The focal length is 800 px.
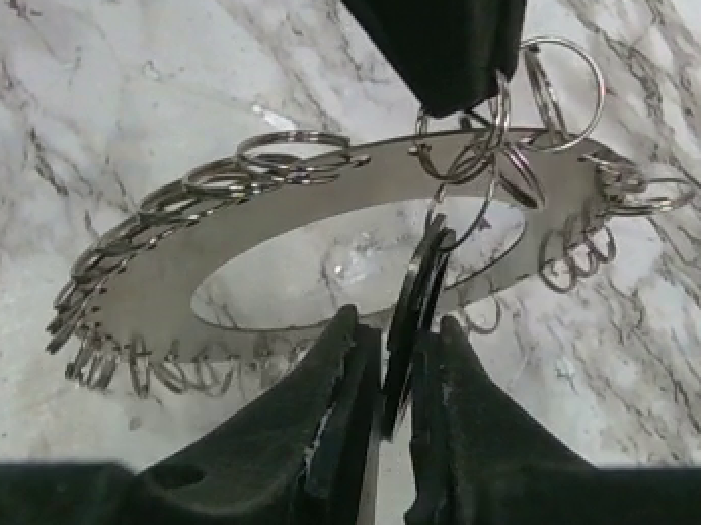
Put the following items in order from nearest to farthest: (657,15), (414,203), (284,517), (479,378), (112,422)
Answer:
(284,517) < (479,378) < (112,422) < (414,203) < (657,15)

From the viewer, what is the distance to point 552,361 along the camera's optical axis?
0.928 ft

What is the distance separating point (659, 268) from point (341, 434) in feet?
0.777

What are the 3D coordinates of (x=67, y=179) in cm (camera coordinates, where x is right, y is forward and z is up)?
(-10.2, 29.9, 3.0)

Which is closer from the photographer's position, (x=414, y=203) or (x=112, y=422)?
(x=112, y=422)

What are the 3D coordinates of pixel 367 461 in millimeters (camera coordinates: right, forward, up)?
(3, 120, -30)

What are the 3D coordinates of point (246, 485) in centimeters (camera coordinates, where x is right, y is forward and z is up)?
(-0.9, 7.5, -2.0)

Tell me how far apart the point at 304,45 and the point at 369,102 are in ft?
0.119

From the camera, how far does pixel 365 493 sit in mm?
118

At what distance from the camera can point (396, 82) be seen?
319 millimetres

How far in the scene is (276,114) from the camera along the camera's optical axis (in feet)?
1.022

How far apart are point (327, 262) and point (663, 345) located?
5.05 inches

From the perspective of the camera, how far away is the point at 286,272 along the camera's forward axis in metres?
0.290

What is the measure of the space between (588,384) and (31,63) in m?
0.242

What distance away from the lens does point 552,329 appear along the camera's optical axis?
287 mm

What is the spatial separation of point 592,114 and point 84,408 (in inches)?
8.61

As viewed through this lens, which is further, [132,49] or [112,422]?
[132,49]

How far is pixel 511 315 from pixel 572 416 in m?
0.042

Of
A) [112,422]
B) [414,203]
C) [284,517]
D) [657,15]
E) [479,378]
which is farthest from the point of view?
[657,15]

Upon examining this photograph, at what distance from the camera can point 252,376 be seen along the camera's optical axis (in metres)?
0.277

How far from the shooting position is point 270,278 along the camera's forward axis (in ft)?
0.949

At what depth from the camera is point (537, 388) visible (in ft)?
0.917

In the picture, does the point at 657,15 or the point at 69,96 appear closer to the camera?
the point at 69,96
